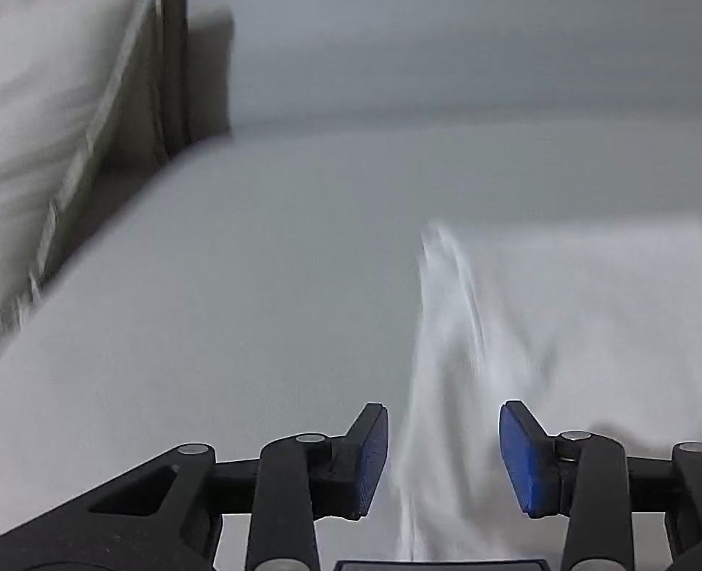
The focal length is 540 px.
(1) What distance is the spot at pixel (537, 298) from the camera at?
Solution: Approximately 0.317 m.
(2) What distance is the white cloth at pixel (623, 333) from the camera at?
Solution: Approximately 0.275 m.
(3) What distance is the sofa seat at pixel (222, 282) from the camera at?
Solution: Approximately 0.405 m.
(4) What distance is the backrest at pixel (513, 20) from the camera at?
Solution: Approximately 0.566 m.
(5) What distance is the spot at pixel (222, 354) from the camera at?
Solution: Approximately 0.338 m.
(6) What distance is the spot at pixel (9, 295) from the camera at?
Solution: Approximately 0.468 m.
